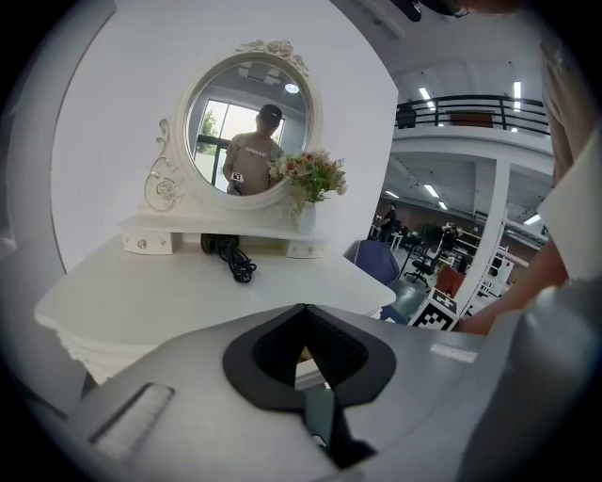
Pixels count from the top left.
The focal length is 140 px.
[request] closest to cam between the spot at (324,153) and the spot at (258,282)?
[reply] The closer one is the spot at (258,282).
[request] What depth would a depth sensor at the camera report for the spot at (200,136)?
[reply] Roughly 35.6cm from the viewpoint.
[request] distance from the spot at (280,111) to the spot at (224,300)?
[reply] My estimate is 64.9cm.
[request] ok so the spot at (224,300) and the spot at (280,111), which one is further away from the camera in this shot
[reply] I'd go with the spot at (280,111).
[request] depth from camera for the spot at (258,110)
[reply] Somewhere near 40.6cm.
[request] Work out how far the spot at (419,162) is from the camera's viewpoint.
[reply] That's 248.1cm.
[request] Determine the distance from the spot at (258,282) to the spot at (324,153).
[reply] Approximately 44.4cm.
